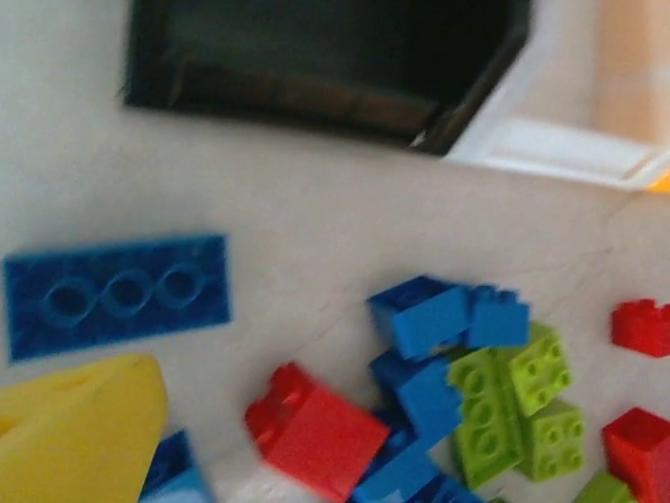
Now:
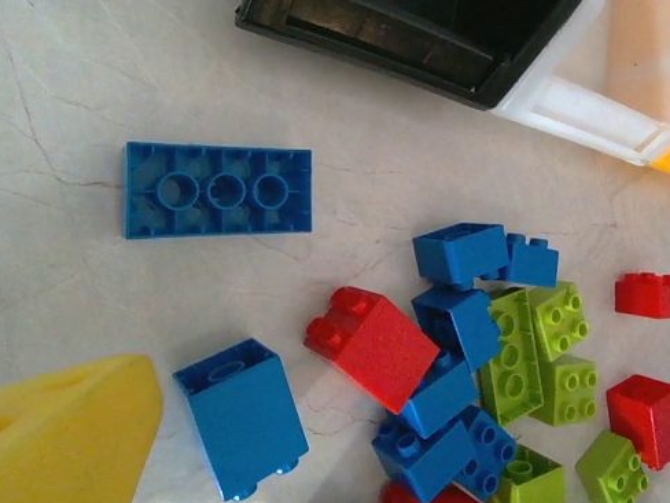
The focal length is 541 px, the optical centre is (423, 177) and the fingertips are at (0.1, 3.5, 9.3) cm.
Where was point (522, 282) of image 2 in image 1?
[487, 343]
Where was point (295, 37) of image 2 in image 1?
[195, 112]
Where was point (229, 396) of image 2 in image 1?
out of view
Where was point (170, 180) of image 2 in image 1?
[56, 294]
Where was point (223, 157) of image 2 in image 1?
[119, 259]
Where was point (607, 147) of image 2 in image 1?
[588, 179]
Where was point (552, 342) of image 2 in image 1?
[529, 397]
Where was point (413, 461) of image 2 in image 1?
out of view
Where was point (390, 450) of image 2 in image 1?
out of view
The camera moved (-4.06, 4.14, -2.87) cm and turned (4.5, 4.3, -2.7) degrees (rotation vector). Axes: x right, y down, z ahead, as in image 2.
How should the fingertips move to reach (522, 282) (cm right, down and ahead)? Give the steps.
In image 1: (487, 343)
Lens distortion: small
Corrected for the turn = (487, 343) rotated by (-4.5, -4.3, 2.7) degrees = (438, 392)
Parallax in y = 392 - 282 = 110 px
Pixels from centre = 392 - 177 = 215 px
Depth = (focal length * move down - pixels from centre * move ahead) / parallax = (541 * 4.14 - 215 * (-2.87)) / 110 = (2239.74 - (-617.05)) / 110 = 2856.79 / 110 = 26.0 cm
Right of the camera = (x - centre x) * depth / focal length = (522 - 423) * 26.0 / 541 = 4.8 cm
Down from the camera = (y - centre y) * depth / focal length = (282 - 177) * 26.0 / 541 = 5.0 cm
From the fingertips = (right, down, depth) - fingertips = (4.8, 5.0, 26.0) - (0.1, 3.5, 9.3) = (4.7, 1.5, 16.7) cm
If I closed now, would that point be between the fingertips? no
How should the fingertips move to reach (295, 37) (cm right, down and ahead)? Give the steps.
In image 1: (195, 112)
Lens distortion: small
Corrected for the turn = (195, 112) rotated by (-4.5, -4.3, 2.7) degrees = (150, 141)
Parallax in x = 150 - 295 = -145 px
Pixels from centre = 150 - 423 = -273 px
Depth = (focal length * move right - pixels from centre * move ahead) / parallax = (541 * (-4.06) - (-273) * (-2.87)) / (-145) = (-2196.46 - 783.51) / (-145) = -2979.97 / (-145) = 20.6 cm
Right of the camera = (x - centre x) * depth / focal length = (295 - 423) * 20.6 / 541 = -4.9 cm
Down from the camera = (y - centre y) * depth / focal length = (37 - 177) * 20.6 / 541 = -5.3 cm
From the fingertips = (right, down, depth) - fingertips = (-4.9, -5.3, 20.6) - (0.1, 3.5, 9.3) = (-5.0, -8.8, 11.3) cm
If I closed now, would that point be between the fingertips? no
